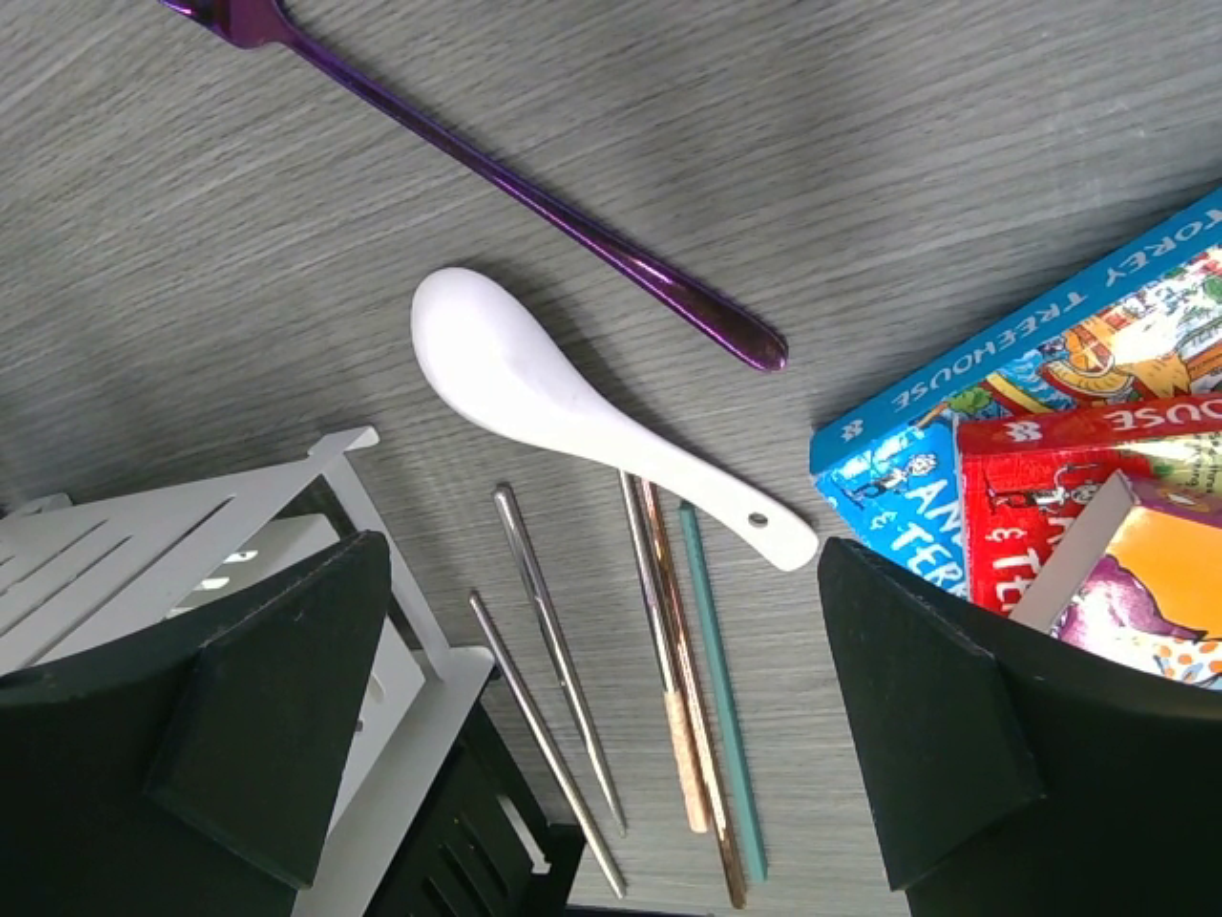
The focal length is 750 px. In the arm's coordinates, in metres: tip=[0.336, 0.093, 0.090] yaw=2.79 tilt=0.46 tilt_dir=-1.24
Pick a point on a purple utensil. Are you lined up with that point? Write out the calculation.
Purple utensil: pixel (736, 329)
Going straight down, the gripper lands at: (682, 394)
Error right in the image: about 0.013 m
Error up in the image: about 0.022 m
Image right, in the arm's axes = (cos(yaw), sin(yaw)) = (cos(2.79), sin(2.79)) = (-0.939, 0.344)
Image up, in the arm's axes = (-sin(yaw), cos(yaw)) = (-0.344, -0.939)
Move = error right * image right + error up * image up = 0.013 * (-0.939, 0.344) + 0.022 * (-0.344, -0.939) = (-0.020, -0.016) m
Target = tip + move = (0.336, 0.093) + (-0.020, -0.016) = (0.316, 0.077) m
Length of the move = sqrt((-0.020)^2 + (-0.016)^2) = 0.026 m
Lined up (within 0.02 m)? 0.026 >= 0.02, so no
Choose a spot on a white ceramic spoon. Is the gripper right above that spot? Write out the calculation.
White ceramic spoon: pixel (485, 354)
Going straight down, the gripper lands at: (682, 394)
Error right in the image: about -0.051 m
Error up in the image: about 0.012 m
Image right, in the arm's axes = (cos(yaw), sin(yaw)) = (cos(2.79), sin(2.79)) = (-0.939, 0.344)
Image up, in the arm's axes = (-sin(yaw), cos(yaw)) = (-0.344, -0.939)
Move = error right * image right + error up * image up = -0.051 * (-0.939, 0.344) + 0.012 * (-0.344, -0.939) = (0.044, -0.029) m
Target = tip + move = (0.336, 0.093) + (0.044, -0.029) = (0.380, 0.064) m
Length of the move = sqrt(0.044^2 + (-0.029)^2) = 0.053 m
Lined up (within 0.02 m)? 0.053 >= 0.02, so no
